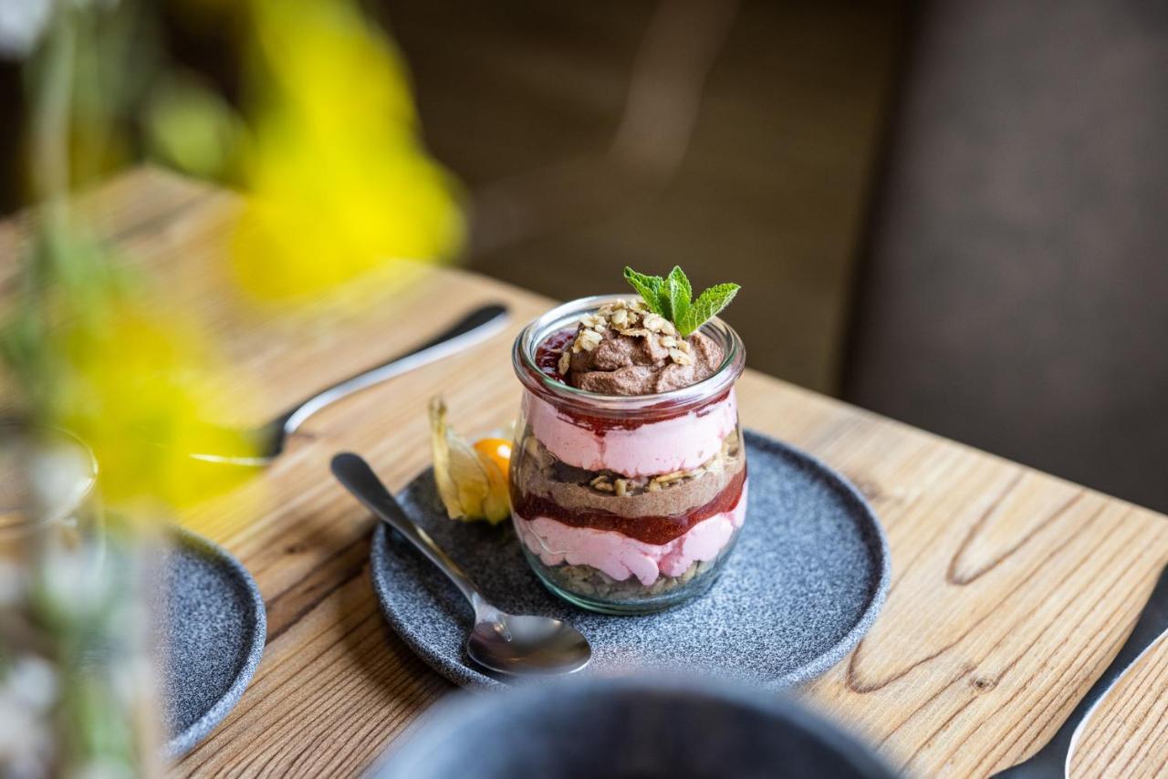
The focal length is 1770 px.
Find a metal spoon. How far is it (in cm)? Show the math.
Position in the image: (357, 383)
Edges: (195, 458), (505, 308)
Size in pixels = √((505 - 195)² + (458 - 308)²) = 344 px
Actual size ≈ 12.9 cm
Distance from the camera = focal length · actual size / size in pixels = 1770 · 12.9 / 344 = 66.4 cm
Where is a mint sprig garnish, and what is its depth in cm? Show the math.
Position in the image: (680, 298)
Edges: (625, 279), (724, 307)
Size in pixels = √((724 - 625)² + (307 - 279)²) = 103 px
Actual size ≈ 3.0 cm
Distance from the camera = focal length · actual size / size in pixels = 1770 · 3.0 / 103 = 51.6 cm
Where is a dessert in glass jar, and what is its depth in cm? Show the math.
Position in the image: (628, 452)
Edges: (628, 272), (628, 611)
Size in pixels = 611 - 272 = 339 px
Actual size ≈ 9.9 cm
Distance from the camera = focal length · actual size / size in pixels = 1770 · 9.9 / 339 = 51.7 cm
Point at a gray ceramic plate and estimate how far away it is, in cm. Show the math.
Position in the image: (718, 631)
Edges: (382, 599), (887, 571)
Size in pixels = √((887 - 382)² + (599 - 571)²) = 506 px
Actual size ≈ 15.5 cm
Distance from the camera = focal length · actual size / size in pixels = 1770 · 15.5 / 506 = 54.2 cm
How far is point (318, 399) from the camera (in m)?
0.65
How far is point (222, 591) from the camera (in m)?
0.54
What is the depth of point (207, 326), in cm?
71.0
